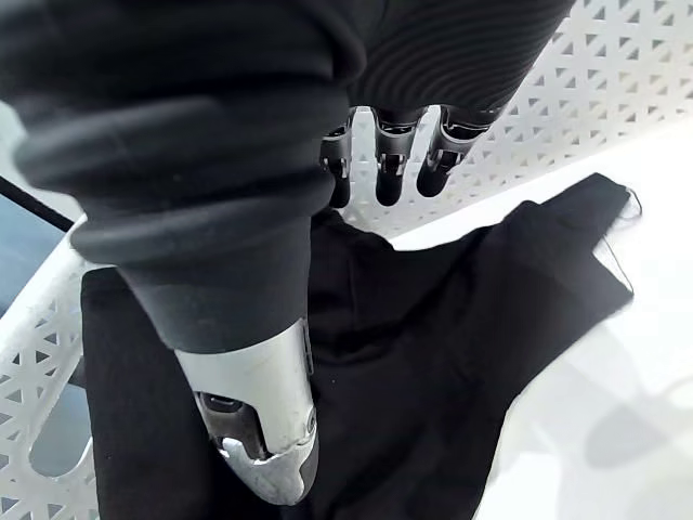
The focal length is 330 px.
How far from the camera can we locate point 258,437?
0.068 m

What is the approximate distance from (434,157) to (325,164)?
50mm

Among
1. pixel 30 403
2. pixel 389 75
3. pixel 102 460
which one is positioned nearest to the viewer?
pixel 389 75

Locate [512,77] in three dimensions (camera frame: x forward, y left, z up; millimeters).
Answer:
(74, -40, 44)

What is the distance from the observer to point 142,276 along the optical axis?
0.183 ft

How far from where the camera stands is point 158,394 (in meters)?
0.120

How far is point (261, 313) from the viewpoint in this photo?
0.060 metres

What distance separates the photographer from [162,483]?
109 millimetres

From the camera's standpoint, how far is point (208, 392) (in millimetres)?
65

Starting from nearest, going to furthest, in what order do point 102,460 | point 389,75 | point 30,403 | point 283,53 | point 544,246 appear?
point 283,53
point 389,75
point 102,460
point 30,403
point 544,246

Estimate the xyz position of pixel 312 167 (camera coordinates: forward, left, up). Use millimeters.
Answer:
(57, 5, 18)

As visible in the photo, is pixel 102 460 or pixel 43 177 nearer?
pixel 43 177

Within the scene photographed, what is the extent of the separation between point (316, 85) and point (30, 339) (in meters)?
0.169

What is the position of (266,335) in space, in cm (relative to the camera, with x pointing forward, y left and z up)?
(6.2, 1.4, -1.2)

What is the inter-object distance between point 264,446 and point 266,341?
2.5 cm

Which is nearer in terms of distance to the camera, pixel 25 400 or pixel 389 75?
pixel 389 75

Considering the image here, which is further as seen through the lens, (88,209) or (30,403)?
(30,403)

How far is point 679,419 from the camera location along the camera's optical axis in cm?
12.1

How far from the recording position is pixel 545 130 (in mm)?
208

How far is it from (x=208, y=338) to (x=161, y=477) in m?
0.081

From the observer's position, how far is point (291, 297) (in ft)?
0.208

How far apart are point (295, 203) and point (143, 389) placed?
4.26 inches

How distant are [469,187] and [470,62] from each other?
0.671 feet
